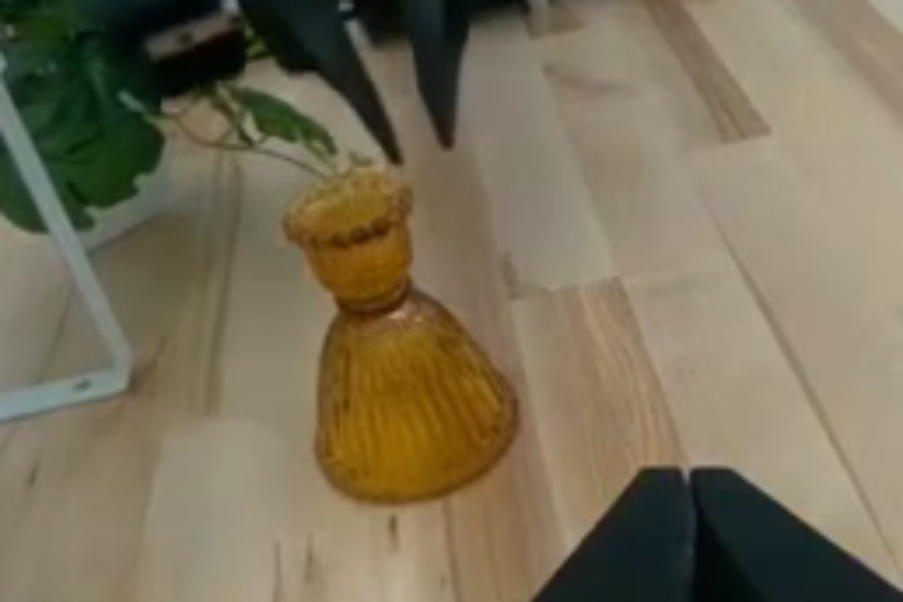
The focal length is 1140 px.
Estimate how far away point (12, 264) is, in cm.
53.1
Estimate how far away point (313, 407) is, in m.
0.418
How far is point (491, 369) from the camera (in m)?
0.391
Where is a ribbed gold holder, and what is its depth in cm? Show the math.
Location: (414, 390)
Edge pixels: (381, 172), (426, 498)
Apparent size = √((426 - 381)² + (498 - 172)²) = 329 px
Physical size ≈ 10.5 cm
Distance from the camera = focal length × physical size / apparent size = 1140 × 10.5 / 329 = 36.4 cm
